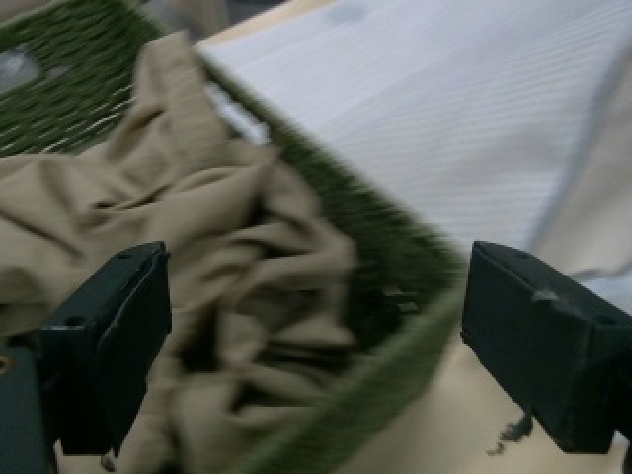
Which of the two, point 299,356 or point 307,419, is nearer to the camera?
point 307,419

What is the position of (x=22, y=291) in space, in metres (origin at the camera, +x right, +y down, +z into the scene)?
(-0.152, 0.028, 0.211)

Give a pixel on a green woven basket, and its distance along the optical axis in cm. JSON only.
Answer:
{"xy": [360, 237], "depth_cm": 23.6}

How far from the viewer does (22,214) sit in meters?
0.22

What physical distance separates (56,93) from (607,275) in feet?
1.47

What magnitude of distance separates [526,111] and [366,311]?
23.2cm

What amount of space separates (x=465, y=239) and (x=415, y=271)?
112 mm

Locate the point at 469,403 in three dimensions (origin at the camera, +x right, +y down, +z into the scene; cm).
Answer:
(8.5, 9.4, 24.6)

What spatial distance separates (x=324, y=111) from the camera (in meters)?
0.39

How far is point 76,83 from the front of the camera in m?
0.37

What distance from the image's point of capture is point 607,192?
31.8cm

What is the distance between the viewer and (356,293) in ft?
0.87

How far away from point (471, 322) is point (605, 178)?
0.959 feet

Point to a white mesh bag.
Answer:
(480, 119)

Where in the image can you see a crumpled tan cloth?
[164,226]

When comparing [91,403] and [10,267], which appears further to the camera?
[10,267]

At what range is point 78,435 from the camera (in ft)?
0.21

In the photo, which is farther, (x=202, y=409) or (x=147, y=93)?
(x=147, y=93)

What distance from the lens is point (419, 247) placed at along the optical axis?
0.20 metres

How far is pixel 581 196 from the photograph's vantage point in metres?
0.32
